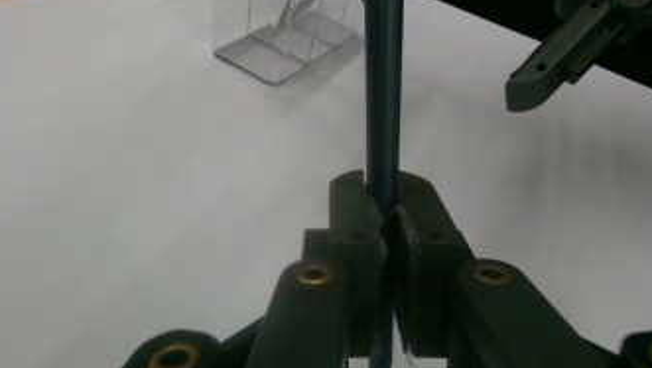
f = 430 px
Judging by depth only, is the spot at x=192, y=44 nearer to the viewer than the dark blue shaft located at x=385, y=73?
No

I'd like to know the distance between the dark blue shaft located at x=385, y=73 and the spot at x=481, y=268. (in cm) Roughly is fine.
4 centimetres

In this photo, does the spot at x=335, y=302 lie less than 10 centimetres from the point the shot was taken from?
Yes

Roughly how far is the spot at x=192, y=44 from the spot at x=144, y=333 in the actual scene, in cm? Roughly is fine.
22 centimetres

